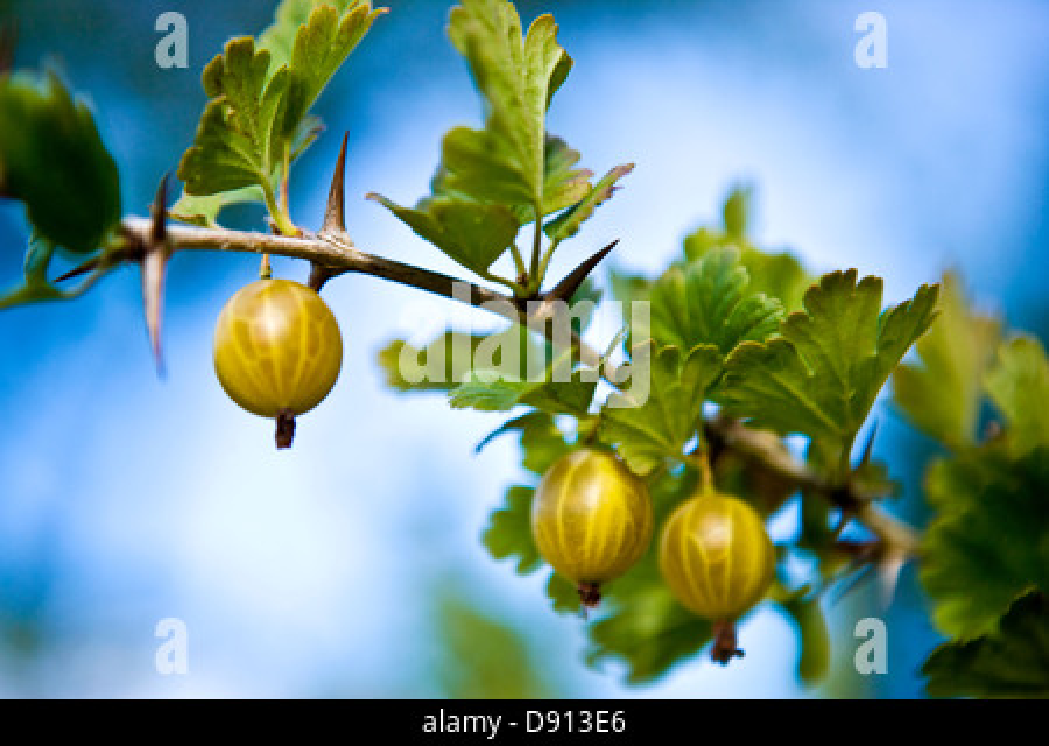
Straight-line distance, the thorny branch at column 525, row 313 to the gooseberry at column 716, row 562: 4 centimeters.
The estimate for the length of the gooseberry at column 716, row 562 is 2 centimeters.
At its longest, the lobed leaf at column 826, row 360 measures roughly 3 centimeters.
